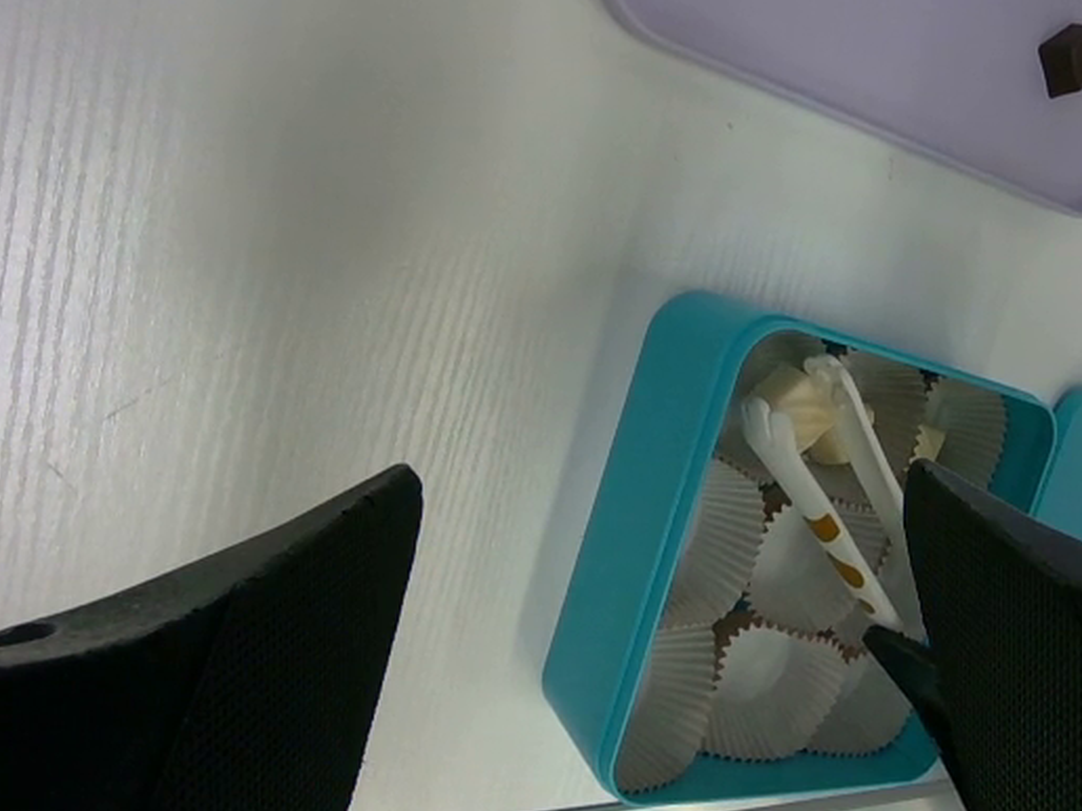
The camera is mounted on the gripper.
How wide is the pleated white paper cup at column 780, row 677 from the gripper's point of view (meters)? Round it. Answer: 0.05 m
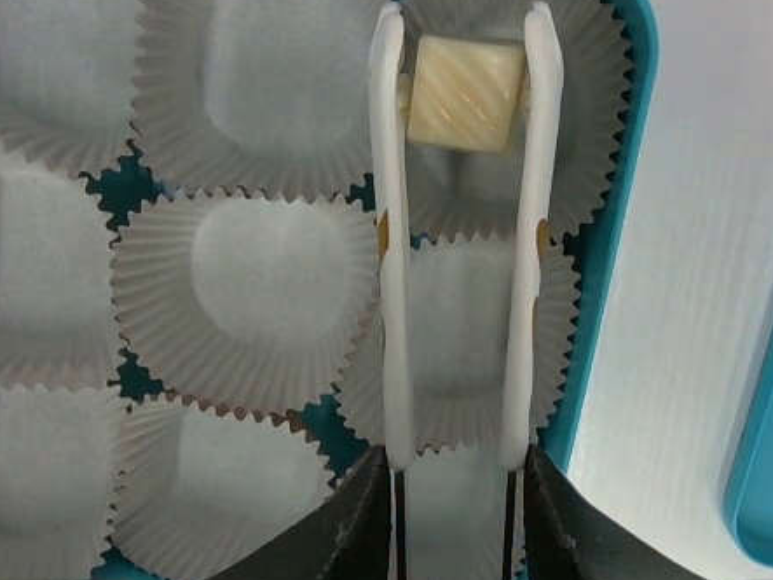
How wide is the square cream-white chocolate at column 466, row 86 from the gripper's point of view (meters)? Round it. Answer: 0.02 m
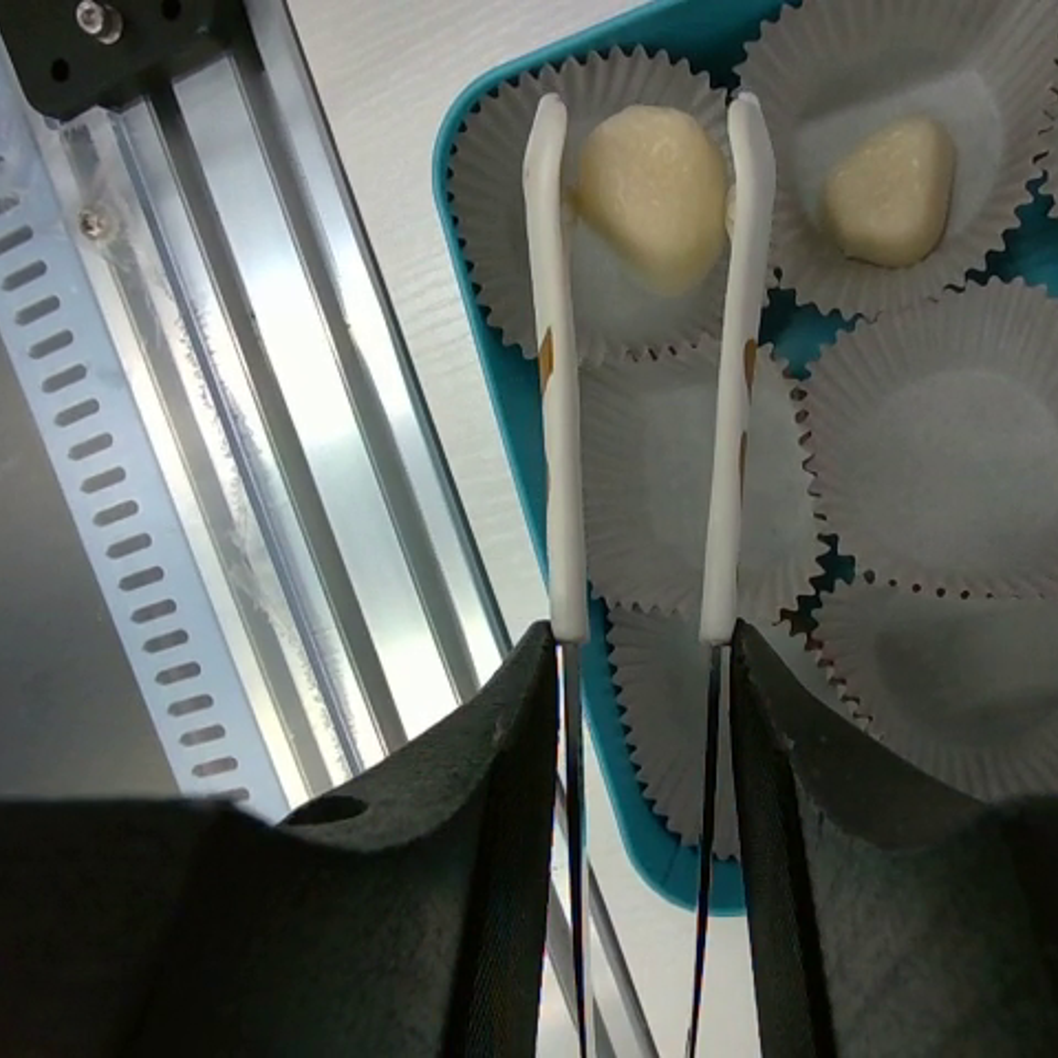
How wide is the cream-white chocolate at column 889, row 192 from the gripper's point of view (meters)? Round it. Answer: 0.03 m
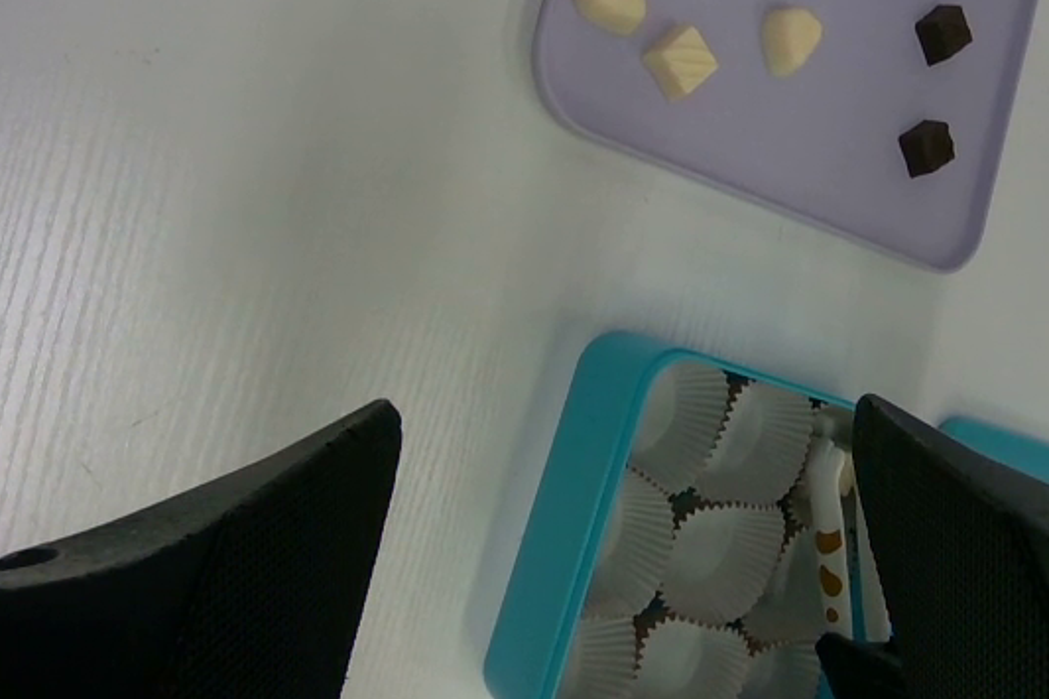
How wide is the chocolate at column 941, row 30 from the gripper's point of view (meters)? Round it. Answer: 0.03 m
